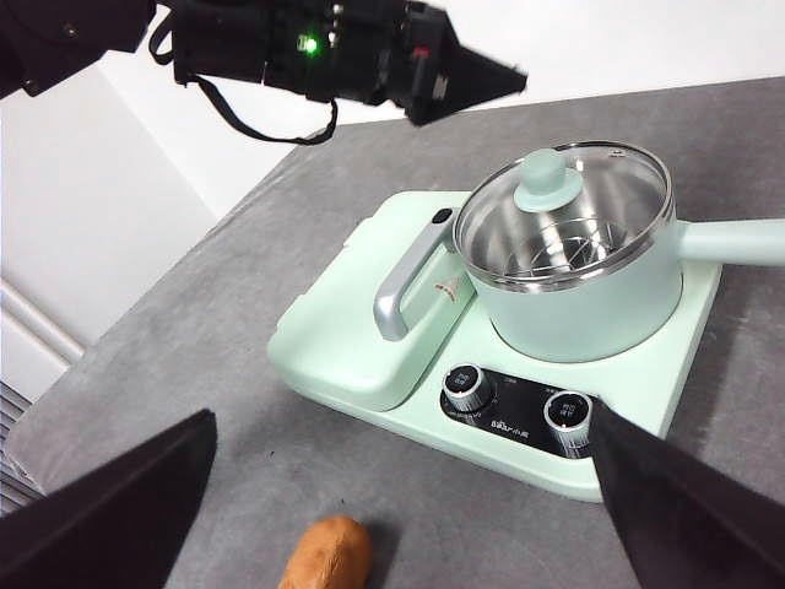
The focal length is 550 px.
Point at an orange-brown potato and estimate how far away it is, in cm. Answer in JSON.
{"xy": [331, 557], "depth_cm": 39.3}
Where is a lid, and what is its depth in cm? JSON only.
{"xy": [566, 215], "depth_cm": 41.0}
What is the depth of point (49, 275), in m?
1.382
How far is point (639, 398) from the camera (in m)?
0.374
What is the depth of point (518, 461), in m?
0.381
